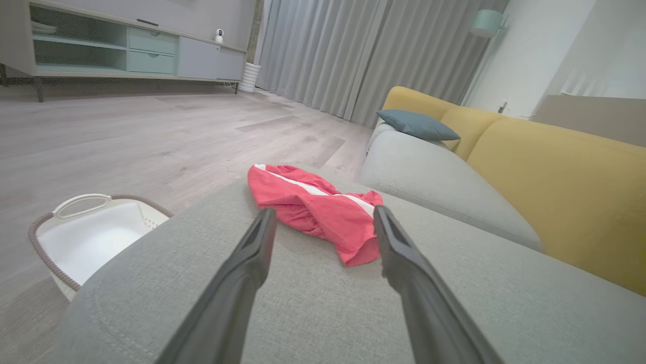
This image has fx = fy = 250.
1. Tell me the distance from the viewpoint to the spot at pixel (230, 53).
From the lens, the spot at pixel (230, 53) is about 262.0 centimeters away.
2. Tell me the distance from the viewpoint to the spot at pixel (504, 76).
From the lens, the spot at pixel (504, 76) is about 231.0 centimeters away.
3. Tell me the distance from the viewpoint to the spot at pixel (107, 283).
From the lens, the spot at pixel (107, 283) is about 22.3 centimeters away.
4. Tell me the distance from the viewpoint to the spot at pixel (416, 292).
From the lens, the spot at pixel (416, 292) is about 6.6 centimeters away.
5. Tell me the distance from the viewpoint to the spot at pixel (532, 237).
From the lens, the spot at pixel (532, 237) is about 70.9 centimeters away.
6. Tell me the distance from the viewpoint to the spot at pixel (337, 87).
From the lens, the spot at pixel (337, 87) is about 378.6 centimeters away.
